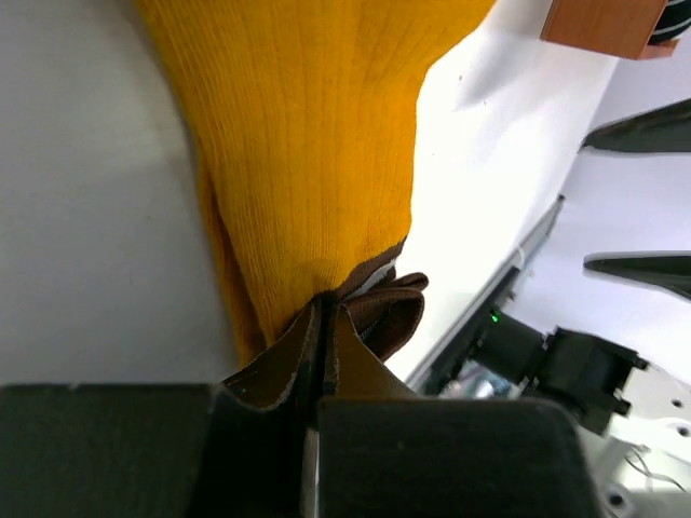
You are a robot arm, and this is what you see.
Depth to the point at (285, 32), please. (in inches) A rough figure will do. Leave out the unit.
3
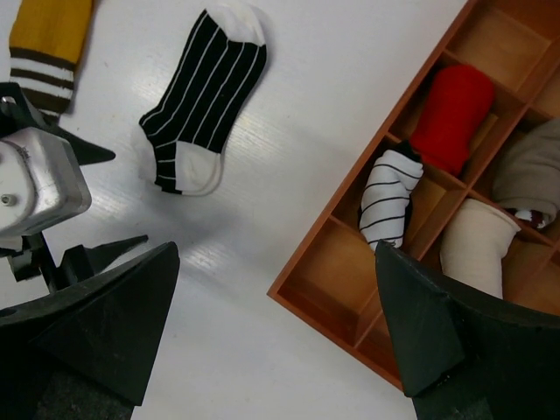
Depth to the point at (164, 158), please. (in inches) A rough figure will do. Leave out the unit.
14
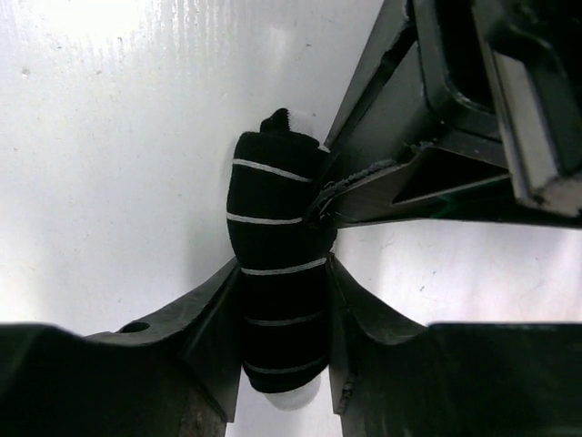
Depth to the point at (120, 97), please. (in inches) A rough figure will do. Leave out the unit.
5
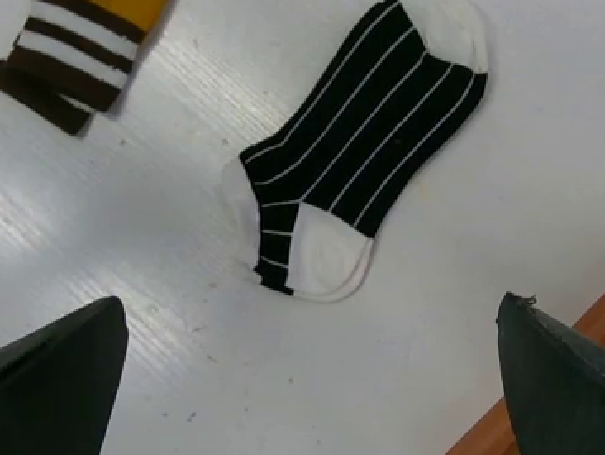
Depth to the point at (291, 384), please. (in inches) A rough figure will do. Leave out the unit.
15
